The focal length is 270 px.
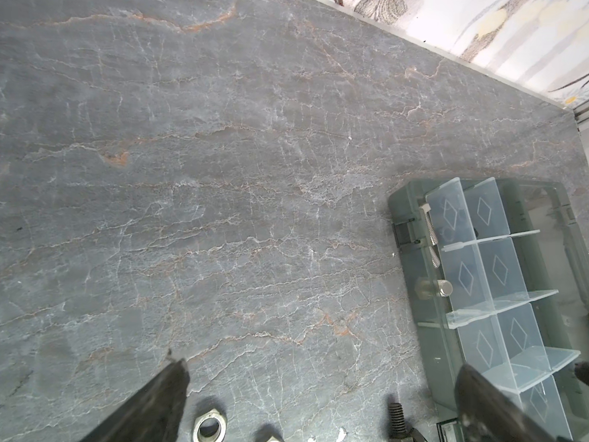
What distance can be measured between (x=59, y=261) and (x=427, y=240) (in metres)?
0.317

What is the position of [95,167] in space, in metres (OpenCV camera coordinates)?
(-0.163, -0.041, 0.238)

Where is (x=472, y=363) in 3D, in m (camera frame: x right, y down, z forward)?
(0.205, 0.154, 0.291)

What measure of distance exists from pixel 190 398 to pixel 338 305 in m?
0.147

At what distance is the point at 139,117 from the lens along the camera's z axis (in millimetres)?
259

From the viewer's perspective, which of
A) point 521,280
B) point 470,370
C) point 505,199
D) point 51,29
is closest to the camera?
point 470,370

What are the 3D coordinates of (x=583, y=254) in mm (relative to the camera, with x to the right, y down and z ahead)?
(493, 54, 414)

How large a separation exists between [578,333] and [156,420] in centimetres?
57.4

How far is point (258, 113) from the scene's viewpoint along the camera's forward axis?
0.298 meters

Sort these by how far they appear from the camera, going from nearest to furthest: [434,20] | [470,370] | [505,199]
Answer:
[470,370]
[505,199]
[434,20]

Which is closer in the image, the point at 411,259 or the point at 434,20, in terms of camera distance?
the point at 411,259

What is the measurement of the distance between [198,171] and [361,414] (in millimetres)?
267

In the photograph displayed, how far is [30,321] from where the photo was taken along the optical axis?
20.3cm

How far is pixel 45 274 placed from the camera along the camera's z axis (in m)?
0.212

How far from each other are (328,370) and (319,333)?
0.108ft

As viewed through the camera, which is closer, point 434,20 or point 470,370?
point 470,370

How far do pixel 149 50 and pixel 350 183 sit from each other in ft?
0.785

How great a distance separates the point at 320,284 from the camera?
27.2 cm

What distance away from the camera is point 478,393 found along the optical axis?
7.1 centimetres

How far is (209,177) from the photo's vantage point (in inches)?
10.41

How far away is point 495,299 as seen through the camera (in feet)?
1.030

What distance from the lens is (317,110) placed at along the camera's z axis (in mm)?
324
